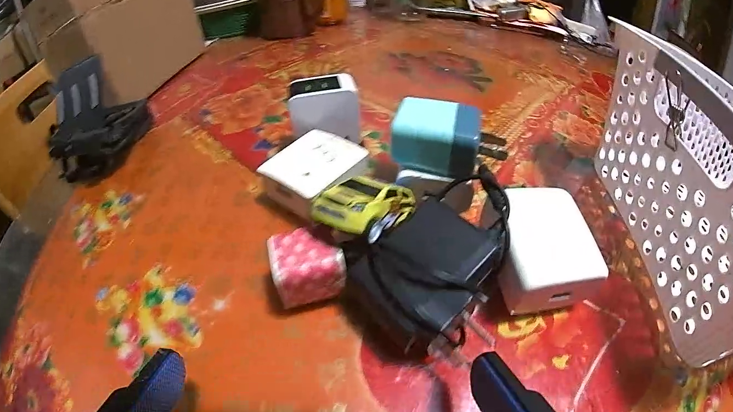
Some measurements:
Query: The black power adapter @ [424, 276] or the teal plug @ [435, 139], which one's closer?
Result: black power adapter
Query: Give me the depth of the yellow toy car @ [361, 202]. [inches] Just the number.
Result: 5.9
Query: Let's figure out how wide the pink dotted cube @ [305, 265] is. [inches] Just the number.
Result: 1.4
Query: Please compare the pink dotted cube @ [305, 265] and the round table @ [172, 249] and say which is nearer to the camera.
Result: pink dotted cube
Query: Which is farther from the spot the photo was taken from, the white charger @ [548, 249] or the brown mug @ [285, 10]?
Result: brown mug
